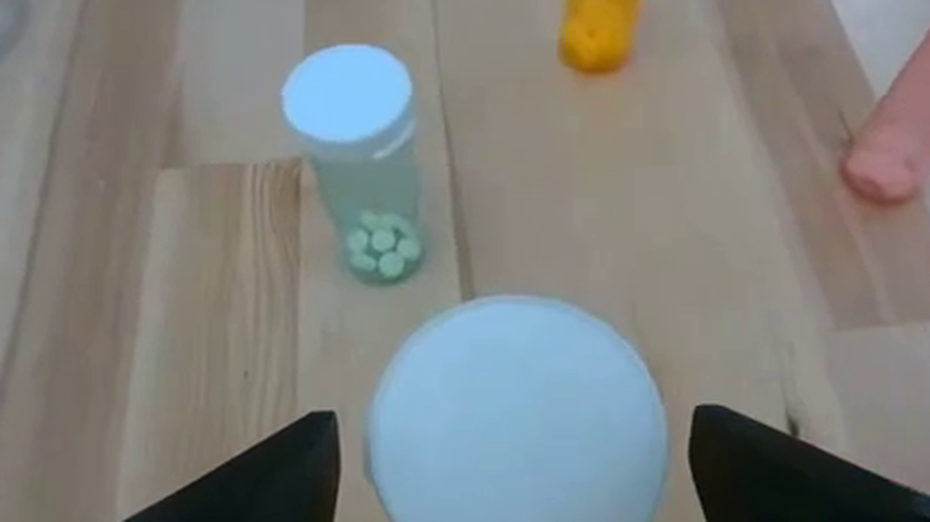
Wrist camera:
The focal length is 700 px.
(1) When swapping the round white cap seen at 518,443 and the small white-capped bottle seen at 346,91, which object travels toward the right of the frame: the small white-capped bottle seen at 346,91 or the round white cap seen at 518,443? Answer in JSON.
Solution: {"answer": "the small white-capped bottle"}
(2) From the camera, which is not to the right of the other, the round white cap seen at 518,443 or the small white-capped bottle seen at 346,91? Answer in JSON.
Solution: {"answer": "the small white-capped bottle"}
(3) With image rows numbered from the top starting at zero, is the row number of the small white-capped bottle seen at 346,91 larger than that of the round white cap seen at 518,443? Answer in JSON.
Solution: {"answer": "no"}
